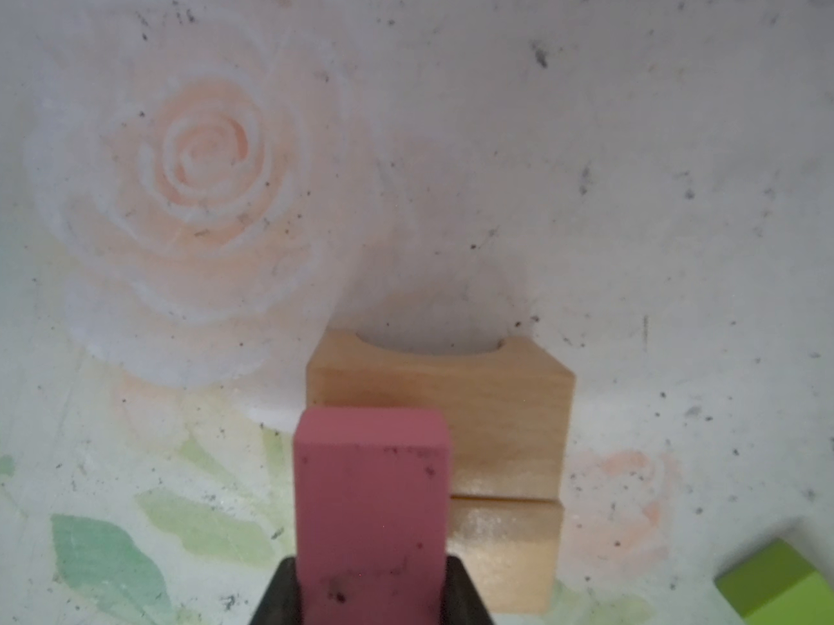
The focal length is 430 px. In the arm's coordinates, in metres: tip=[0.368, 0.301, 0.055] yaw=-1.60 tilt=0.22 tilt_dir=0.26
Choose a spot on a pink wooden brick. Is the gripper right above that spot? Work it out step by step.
Pink wooden brick: at (371, 495)
Going straight down, the gripper lands at: (366, 583)
Gap right in the picture ≈ 0.001 m
Gap up in the picture ≈ 0.027 m
Picture right, in the arm's axes = (cos(yaw), sin(yaw)) = (cos(-1.60), sin(-1.60)) = (-0.029, -1.000)
Picture up, in the arm's axes = (-sin(yaw), cos(yaw)) = (1.000, -0.029)
Move = gap right × picture right + gap up × picture up = 0.001 × (-0.029, -1.000) + 0.027 × (1.000, -0.029) = (0.027, -0.002) m
New position = tip + move = (0.368, 0.301) + (0.027, -0.002) = (0.395, 0.299) m
Distance to move = √(0.027² + (-0.002)²) = 0.027 m
Lined up (within 0.02 m)? 0.027 ≥ 0.02, so no
